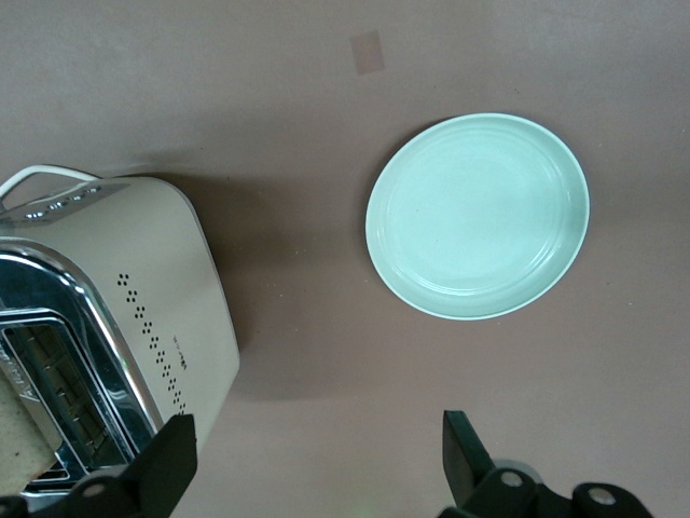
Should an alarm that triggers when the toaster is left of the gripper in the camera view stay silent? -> no
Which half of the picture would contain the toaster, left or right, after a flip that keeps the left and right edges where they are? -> left
